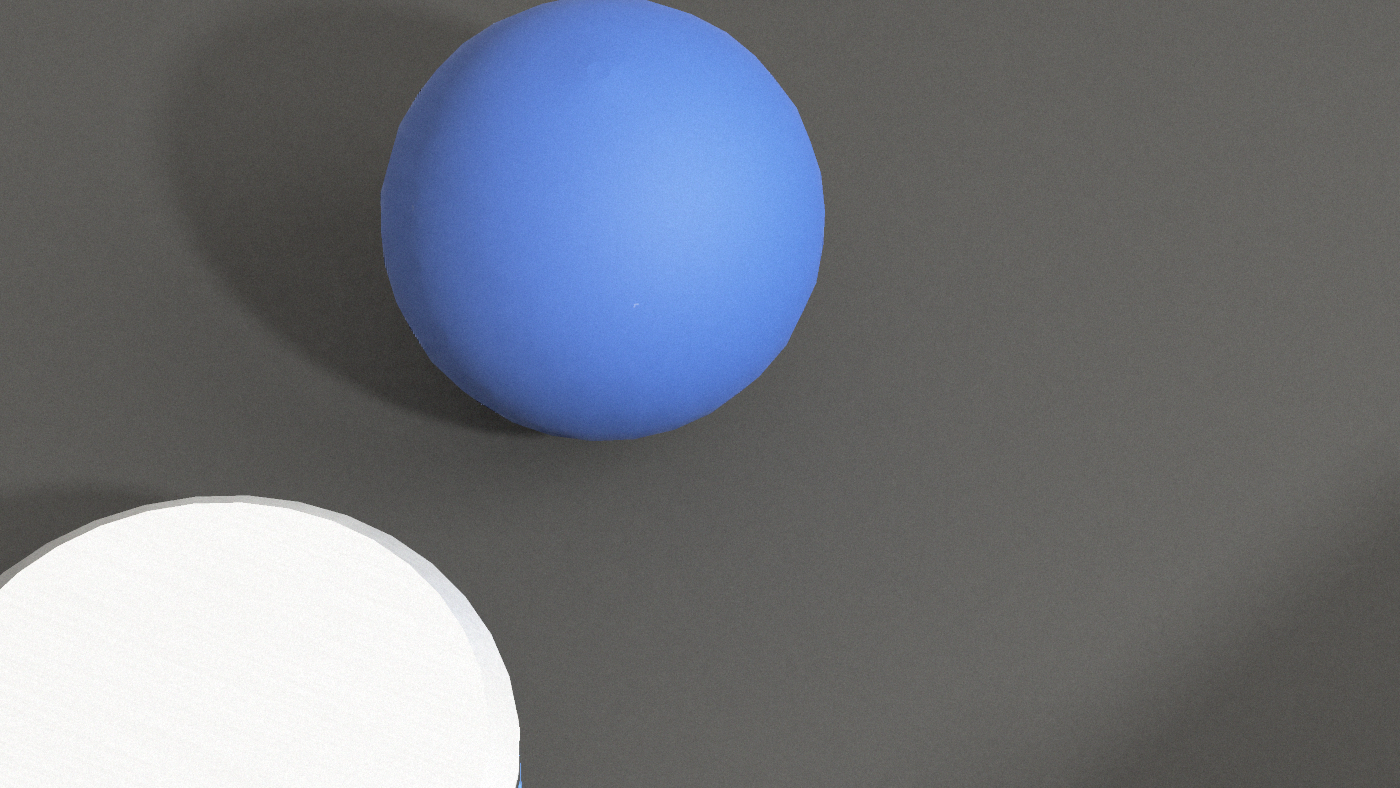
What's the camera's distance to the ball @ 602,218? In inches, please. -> 20.3 in
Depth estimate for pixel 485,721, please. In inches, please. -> 19.5 in
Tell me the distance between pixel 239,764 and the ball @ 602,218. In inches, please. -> 3.6 in
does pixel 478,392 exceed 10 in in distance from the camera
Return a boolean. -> true
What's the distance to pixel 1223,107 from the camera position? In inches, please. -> 23.9 in
